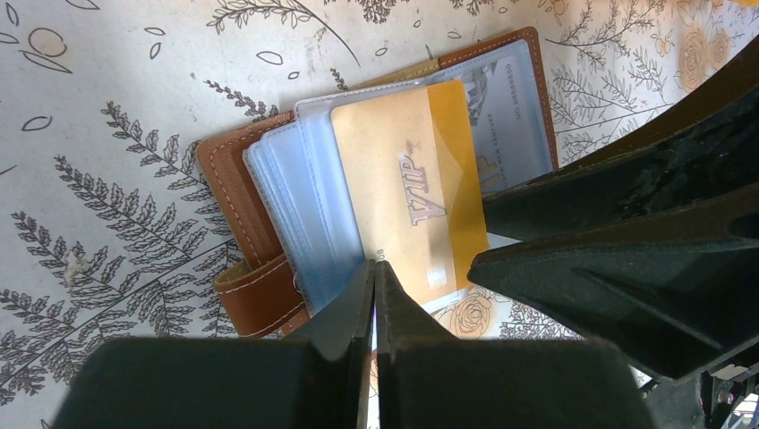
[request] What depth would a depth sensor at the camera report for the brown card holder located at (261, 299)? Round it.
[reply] 13 centimeters.
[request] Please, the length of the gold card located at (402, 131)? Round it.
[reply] 9 centimeters.
